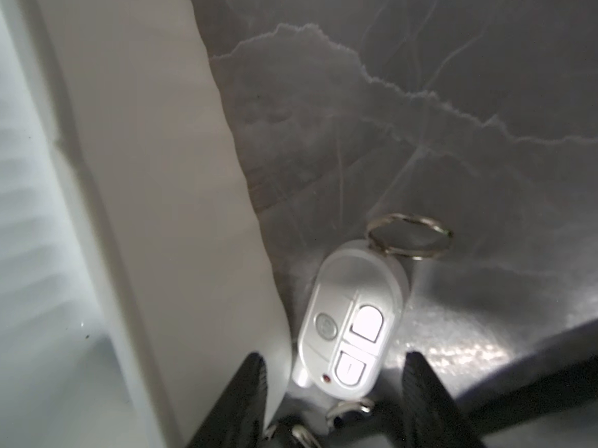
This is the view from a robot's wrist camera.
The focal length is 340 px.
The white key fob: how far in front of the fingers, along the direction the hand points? 0.018 meters
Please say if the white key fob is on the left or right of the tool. right
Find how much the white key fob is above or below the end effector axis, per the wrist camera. up 0.007 meters
